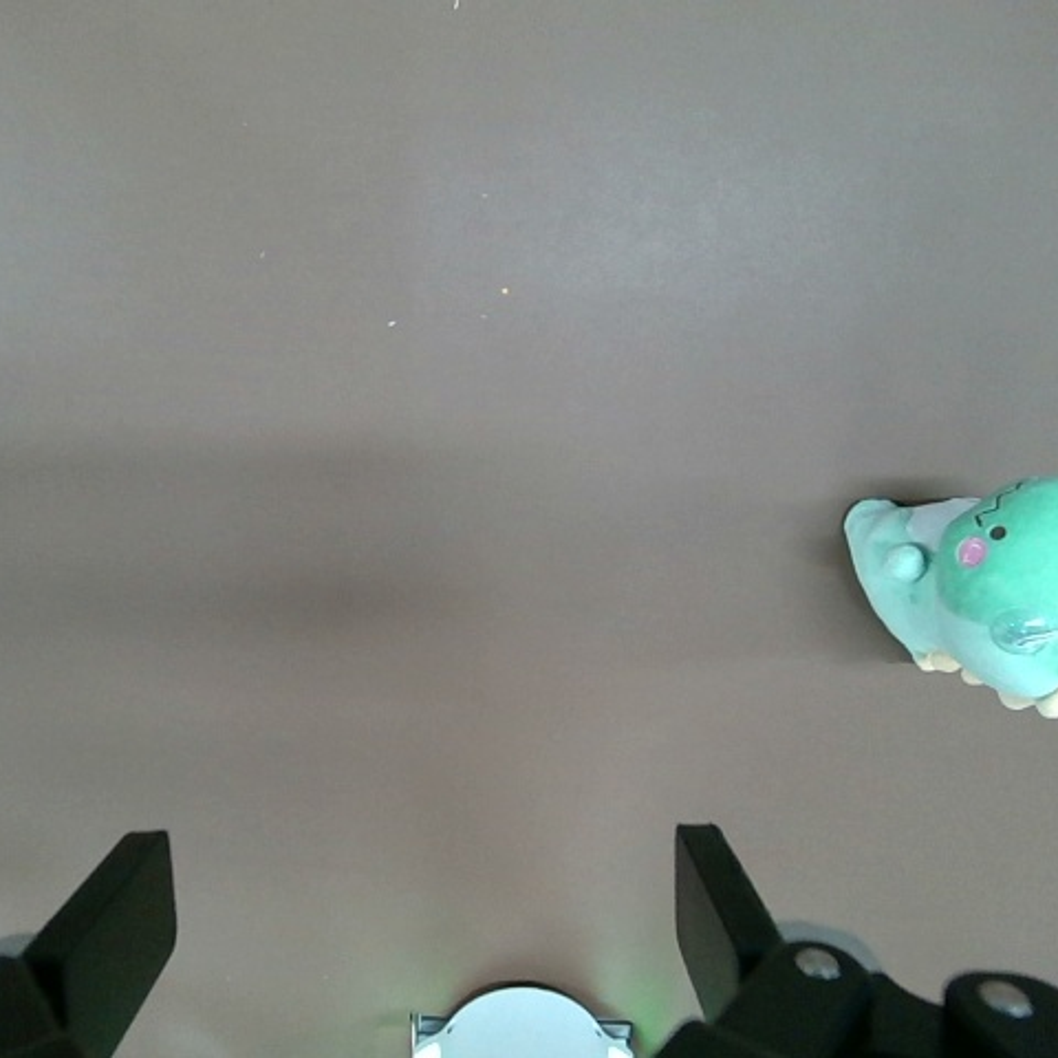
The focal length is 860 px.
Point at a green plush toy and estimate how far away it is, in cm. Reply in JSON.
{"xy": [1017, 589], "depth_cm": 45.9}
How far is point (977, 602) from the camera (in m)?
0.474
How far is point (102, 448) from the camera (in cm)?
61.6
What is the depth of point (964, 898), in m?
0.691
